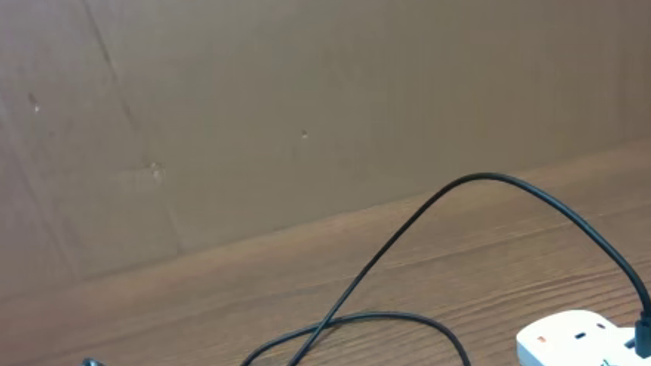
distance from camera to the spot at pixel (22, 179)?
The distance between the lens and the spot at pixel (22, 179) is 60.6cm.
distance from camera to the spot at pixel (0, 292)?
The distance between the lens and the spot at pixel (0, 292) is 65.0cm.
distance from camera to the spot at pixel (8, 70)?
The distance between the lens and the spot at pixel (8, 70) is 56.8cm.
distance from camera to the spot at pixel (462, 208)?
The distance between the lens and the spot at pixel (462, 208) is 56.1cm.
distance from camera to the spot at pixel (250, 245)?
The distance between the lens and the spot at pixel (250, 245) is 61.7cm.
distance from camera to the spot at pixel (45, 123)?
The distance between the lens and the spot at pixel (45, 123) is 58.7cm.
